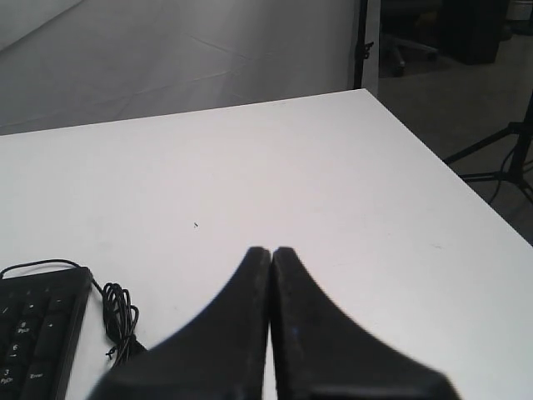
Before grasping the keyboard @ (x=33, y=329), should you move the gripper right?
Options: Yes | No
No
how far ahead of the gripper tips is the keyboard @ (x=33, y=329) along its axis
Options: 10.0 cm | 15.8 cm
15.8 cm
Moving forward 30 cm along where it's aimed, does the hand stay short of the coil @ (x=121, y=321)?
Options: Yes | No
No
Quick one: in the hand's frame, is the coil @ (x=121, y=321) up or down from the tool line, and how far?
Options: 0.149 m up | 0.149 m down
0.149 m down
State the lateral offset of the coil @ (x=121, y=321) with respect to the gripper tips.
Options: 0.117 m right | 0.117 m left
0.117 m left
